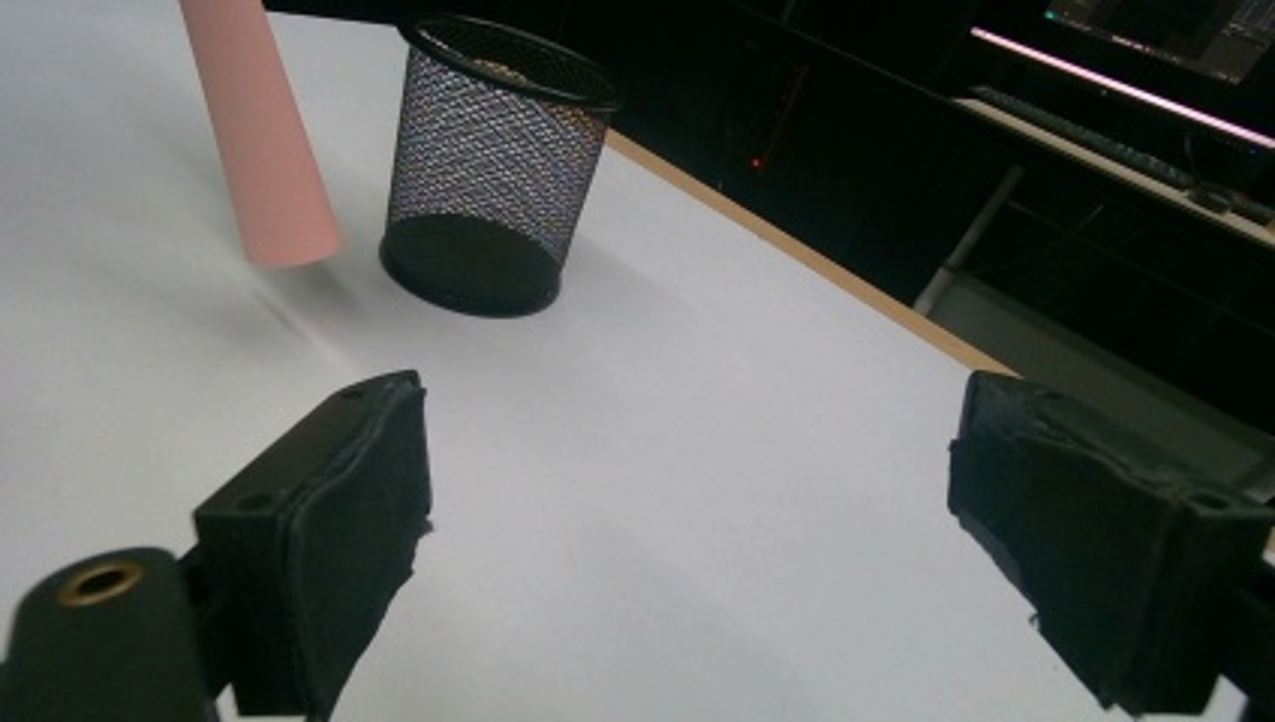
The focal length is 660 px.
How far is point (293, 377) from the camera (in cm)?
21.6
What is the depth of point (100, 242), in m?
0.237
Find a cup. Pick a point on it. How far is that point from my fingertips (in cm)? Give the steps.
Where the fingertips would meet: pixel (687, 399), depth ~ 11.2 cm
Cup: pixel (497, 166), depth ~ 24.5 cm
Ahead = object depth - fingertip depth = 24.5 - 11.2 = 13.3 cm
Right of the fingertips ~ -6.1 cm
Down from the fingertips ~ -7.9 cm
Total distance = sqrt(ahead**2 + right**2 + down**2) = sqrt(13.3**2 + (-6.1)**2 + (-7.9)**2) = 16.6 cm
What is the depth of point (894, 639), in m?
0.211
